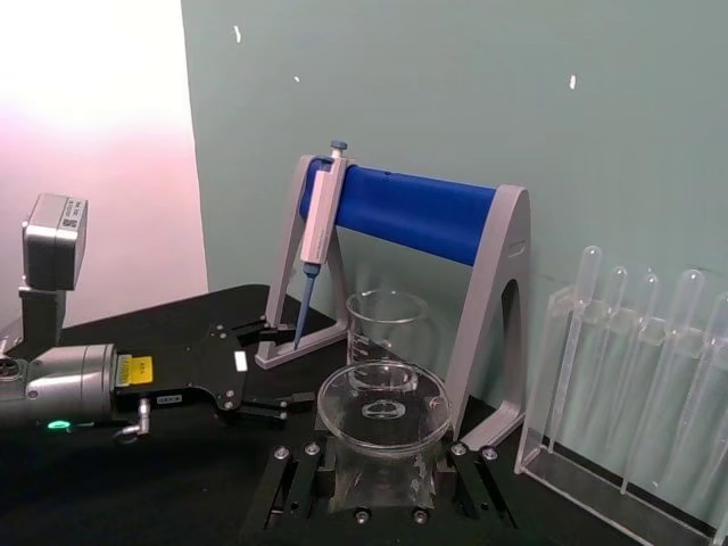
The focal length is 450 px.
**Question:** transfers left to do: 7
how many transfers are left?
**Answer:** 7 transfers left.

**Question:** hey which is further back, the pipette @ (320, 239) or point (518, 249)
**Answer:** pipette @ (320, 239)

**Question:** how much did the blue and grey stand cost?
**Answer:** Can't tell what the stand cost from a photo.

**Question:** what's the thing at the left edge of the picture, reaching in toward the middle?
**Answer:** It's another robot arm with a black gripper on the end.

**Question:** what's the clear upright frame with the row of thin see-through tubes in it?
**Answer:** It's a test tube rack holding test tubes.

